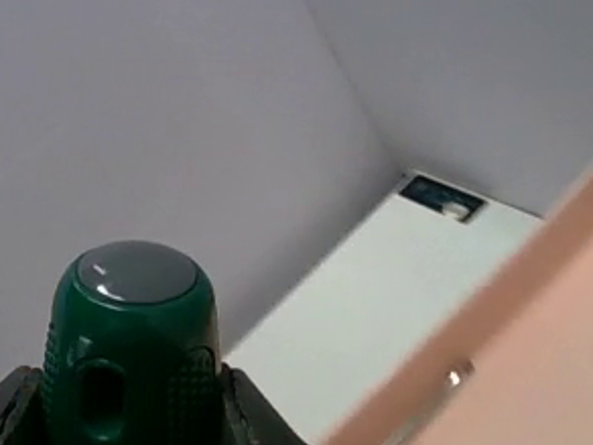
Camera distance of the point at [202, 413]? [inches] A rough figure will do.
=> Roughly 5 inches from the viewpoint.
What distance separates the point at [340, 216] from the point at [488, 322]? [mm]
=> It comes to 480 millimeters.
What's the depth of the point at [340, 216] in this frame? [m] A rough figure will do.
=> Estimated at 0.96 meters.
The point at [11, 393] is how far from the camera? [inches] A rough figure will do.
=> I'd say 5 inches.
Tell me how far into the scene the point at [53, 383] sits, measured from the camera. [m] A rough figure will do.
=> Approximately 0.12 meters.
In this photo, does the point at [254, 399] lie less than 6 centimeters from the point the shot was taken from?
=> No.
